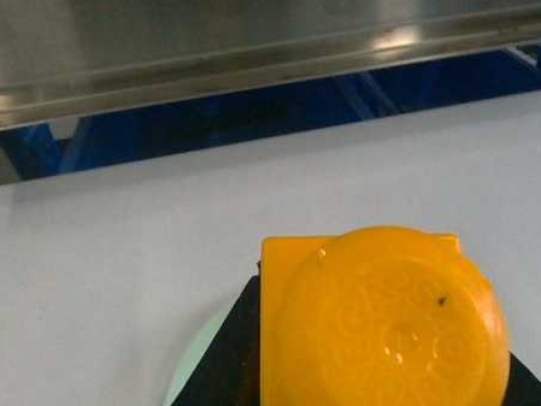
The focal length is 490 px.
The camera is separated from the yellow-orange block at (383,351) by 2 in.
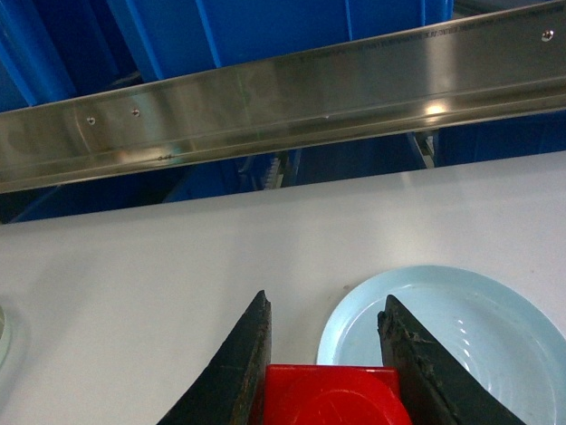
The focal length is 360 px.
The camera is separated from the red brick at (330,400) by 3 in.
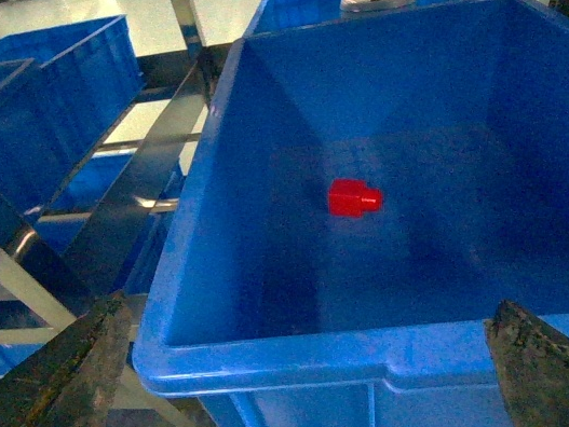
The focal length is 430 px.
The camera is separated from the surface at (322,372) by 7 in.
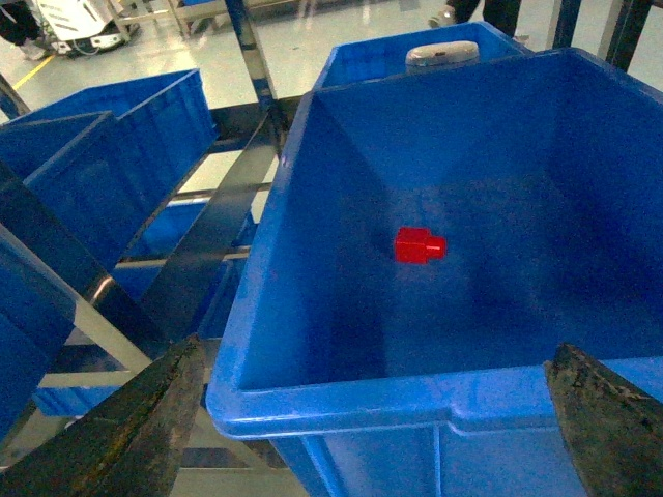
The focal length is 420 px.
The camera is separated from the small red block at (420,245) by 19 in.
